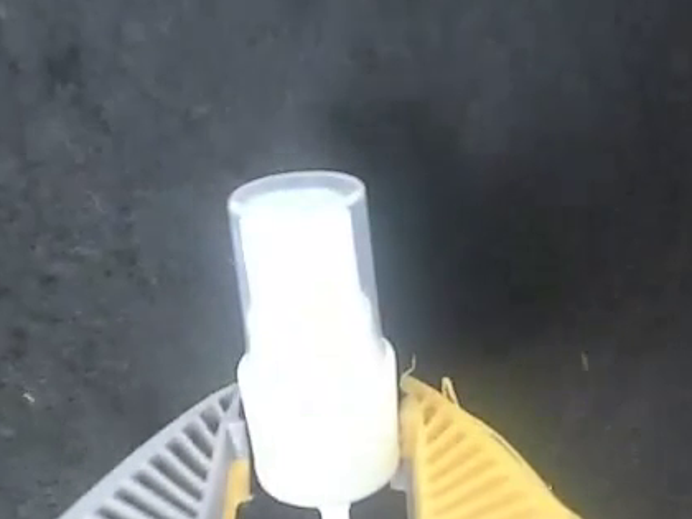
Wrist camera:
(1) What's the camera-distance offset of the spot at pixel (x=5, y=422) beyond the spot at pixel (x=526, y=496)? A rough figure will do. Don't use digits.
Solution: Four centimetres
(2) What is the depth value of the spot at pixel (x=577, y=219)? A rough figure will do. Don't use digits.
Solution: Twelve centimetres
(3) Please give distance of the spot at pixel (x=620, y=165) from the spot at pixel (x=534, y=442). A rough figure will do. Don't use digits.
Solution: Six centimetres
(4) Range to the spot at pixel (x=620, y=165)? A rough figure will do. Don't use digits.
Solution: Twelve centimetres
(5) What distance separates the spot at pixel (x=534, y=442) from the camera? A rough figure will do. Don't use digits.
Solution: Fourteen centimetres
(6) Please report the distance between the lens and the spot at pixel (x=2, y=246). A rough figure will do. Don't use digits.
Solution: Twelve centimetres
